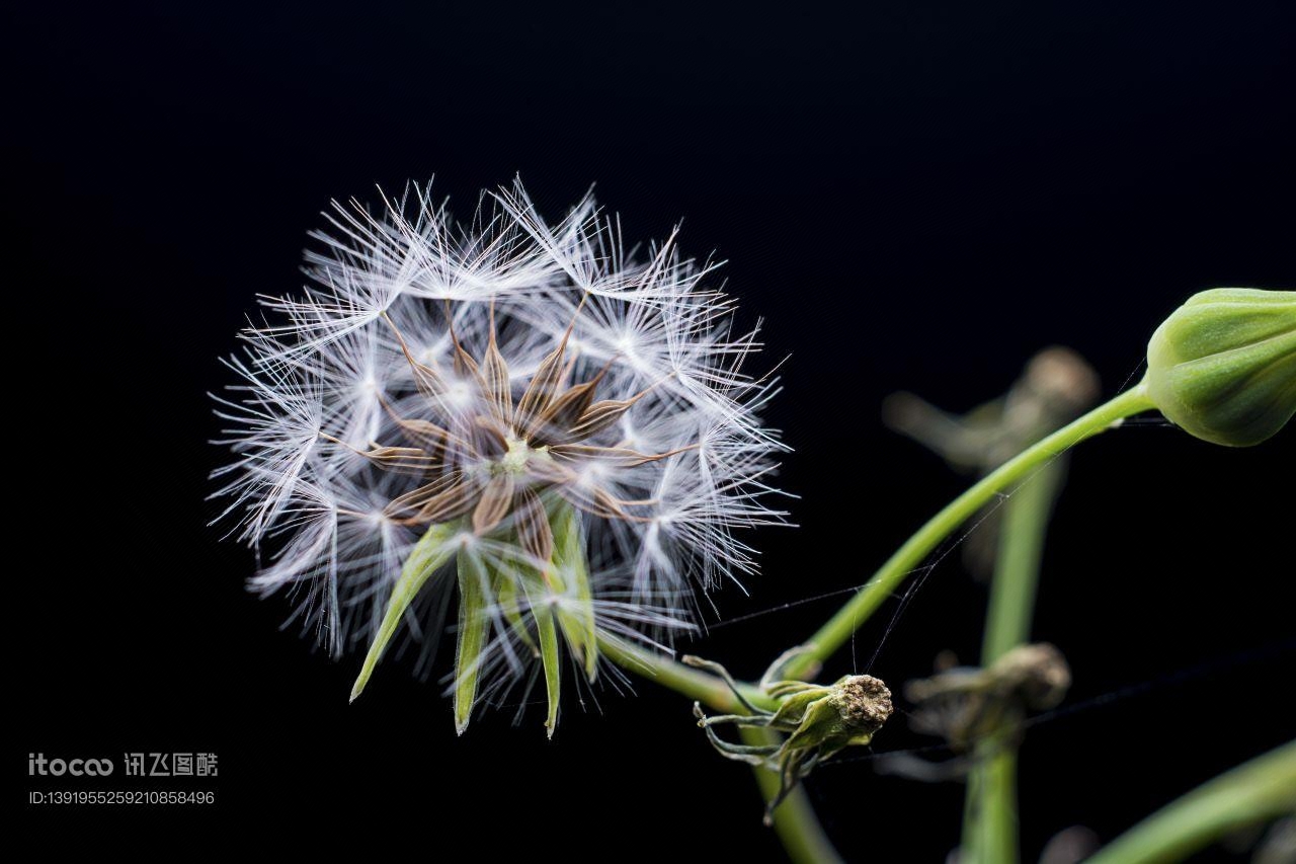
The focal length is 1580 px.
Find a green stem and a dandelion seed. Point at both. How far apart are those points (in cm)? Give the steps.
Green stem: pixel (956, 519), depth ~ 5.4 cm
Dandelion seed: pixel (498, 439), depth ~ 5.4 cm
Offset in the image plane ~ 1.6 cm
Depth offset = 5.4 - 5.4 = 0.0 cm
Distance = sqrt(offset in the image plane**2 + depth offset**2) = sqrt(1.6**2 + 0.0**2) = 1.6 cm
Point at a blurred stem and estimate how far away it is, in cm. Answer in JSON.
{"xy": [998, 642], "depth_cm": 7.1}
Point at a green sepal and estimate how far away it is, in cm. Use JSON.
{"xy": [471, 634], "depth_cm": 5.2}
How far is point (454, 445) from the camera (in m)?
0.054
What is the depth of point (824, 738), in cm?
5.1
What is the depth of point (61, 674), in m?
0.092
